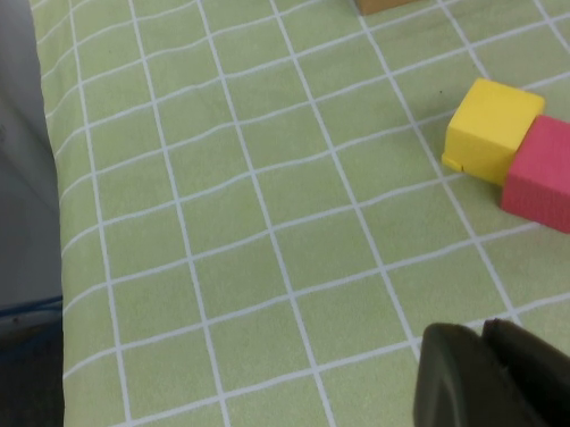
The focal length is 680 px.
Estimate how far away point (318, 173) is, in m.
0.390
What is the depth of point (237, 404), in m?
0.333
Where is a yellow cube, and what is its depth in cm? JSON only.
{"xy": [491, 123], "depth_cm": 34.0}
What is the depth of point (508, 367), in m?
0.095
